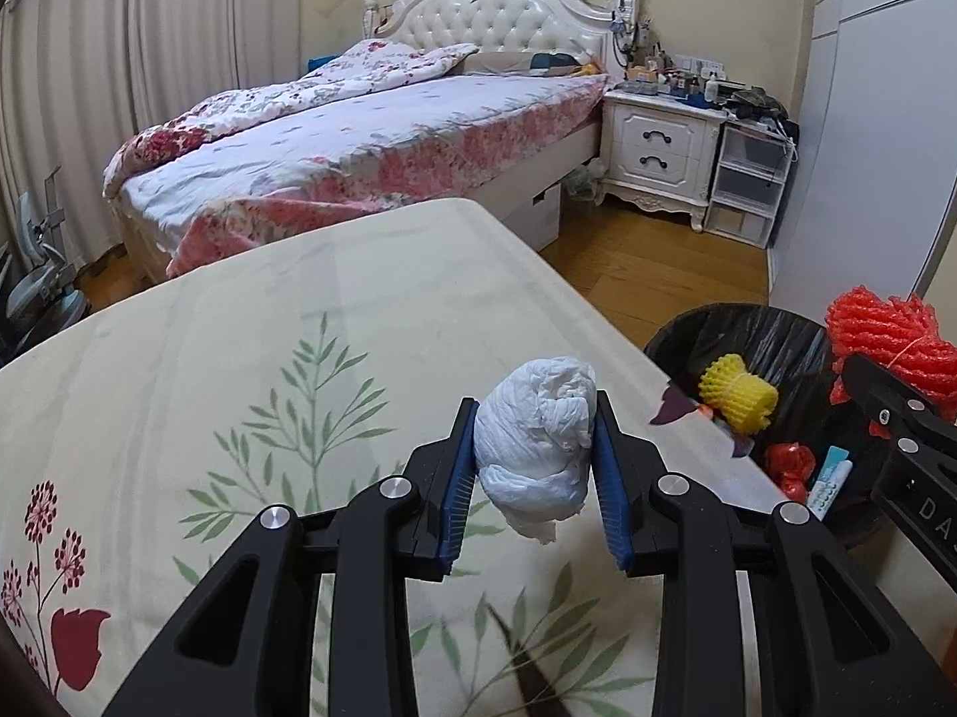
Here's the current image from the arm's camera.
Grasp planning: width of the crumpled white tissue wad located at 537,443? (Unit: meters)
0.029 m.

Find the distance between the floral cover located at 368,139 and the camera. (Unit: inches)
28.2 in.

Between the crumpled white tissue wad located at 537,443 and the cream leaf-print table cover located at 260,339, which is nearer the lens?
The crumpled white tissue wad.

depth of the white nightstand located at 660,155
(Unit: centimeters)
164.6 cm.

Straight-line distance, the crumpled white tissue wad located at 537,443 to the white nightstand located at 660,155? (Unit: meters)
1.792 m.

